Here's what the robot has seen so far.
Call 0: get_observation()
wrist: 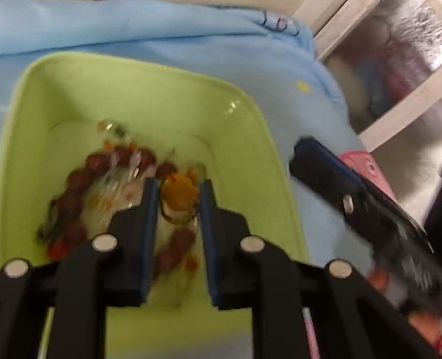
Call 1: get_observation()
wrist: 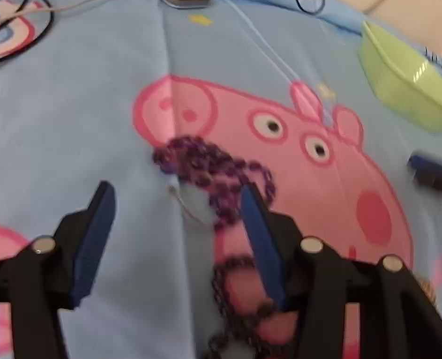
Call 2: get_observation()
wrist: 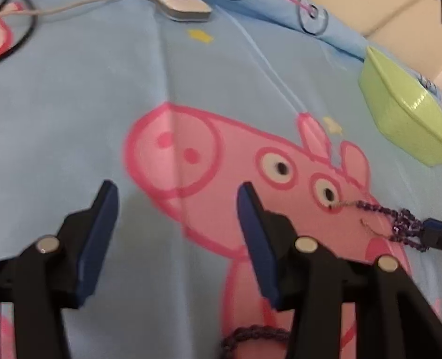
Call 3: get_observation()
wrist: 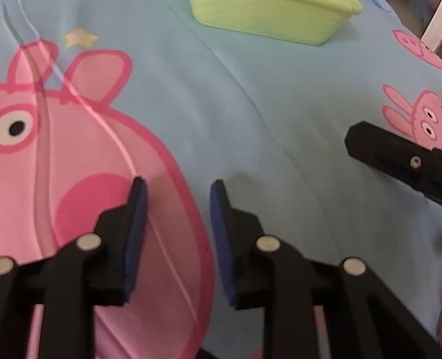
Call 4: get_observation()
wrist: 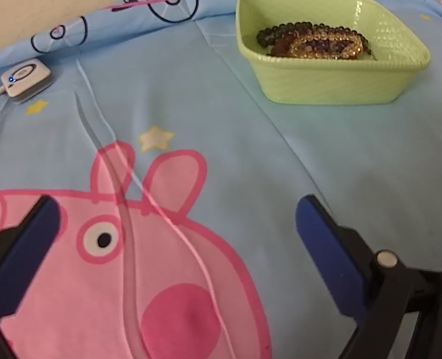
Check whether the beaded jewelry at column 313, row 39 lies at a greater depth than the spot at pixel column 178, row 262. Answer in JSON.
{"result": true}
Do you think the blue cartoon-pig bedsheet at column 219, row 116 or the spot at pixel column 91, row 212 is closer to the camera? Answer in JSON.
{"result": "spot at pixel column 91, row 212"}
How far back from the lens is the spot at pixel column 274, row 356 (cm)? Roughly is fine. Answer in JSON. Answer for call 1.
{"result_cm": 13}
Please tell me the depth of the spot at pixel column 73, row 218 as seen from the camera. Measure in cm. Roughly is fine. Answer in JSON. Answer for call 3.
{"result_cm": 11}
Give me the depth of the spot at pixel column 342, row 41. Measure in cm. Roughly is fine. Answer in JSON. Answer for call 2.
{"result_cm": 41}
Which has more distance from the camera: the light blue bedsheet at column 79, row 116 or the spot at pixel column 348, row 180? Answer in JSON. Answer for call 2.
{"result": "spot at pixel column 348, row 180"}
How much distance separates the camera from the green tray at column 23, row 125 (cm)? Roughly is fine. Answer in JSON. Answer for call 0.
{"result_cm": 13}
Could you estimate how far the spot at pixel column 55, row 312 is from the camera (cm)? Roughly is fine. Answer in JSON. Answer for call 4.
{"result_cm": 14}
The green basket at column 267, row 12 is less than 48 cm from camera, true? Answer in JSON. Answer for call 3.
{"result": true}
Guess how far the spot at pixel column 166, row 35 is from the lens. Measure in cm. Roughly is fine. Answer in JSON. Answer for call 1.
{"result_cm": 24}
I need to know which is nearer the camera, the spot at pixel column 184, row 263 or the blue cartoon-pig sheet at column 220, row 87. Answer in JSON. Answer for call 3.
{"result": "spot at pixel column 184, row 263"}
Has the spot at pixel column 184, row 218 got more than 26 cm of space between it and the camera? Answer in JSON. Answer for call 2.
{"result": false}
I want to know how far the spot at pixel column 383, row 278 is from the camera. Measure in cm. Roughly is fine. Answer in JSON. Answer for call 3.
{"result_cm": 14}
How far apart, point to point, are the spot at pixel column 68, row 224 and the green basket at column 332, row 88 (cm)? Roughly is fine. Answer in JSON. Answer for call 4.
{"result_cm": 22}
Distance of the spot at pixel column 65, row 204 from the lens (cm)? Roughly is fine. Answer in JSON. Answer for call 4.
{"result_cm": 19}
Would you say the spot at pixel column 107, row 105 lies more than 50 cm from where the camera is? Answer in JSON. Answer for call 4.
{"result": false}
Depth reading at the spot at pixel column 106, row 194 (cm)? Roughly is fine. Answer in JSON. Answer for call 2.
{"result_cm": 10}
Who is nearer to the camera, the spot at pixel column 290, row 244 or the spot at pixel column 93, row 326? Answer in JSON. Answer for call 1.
{"result": "spot at pixel column 290, row 244"}
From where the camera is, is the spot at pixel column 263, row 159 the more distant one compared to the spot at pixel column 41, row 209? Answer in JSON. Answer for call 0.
{"result": true}
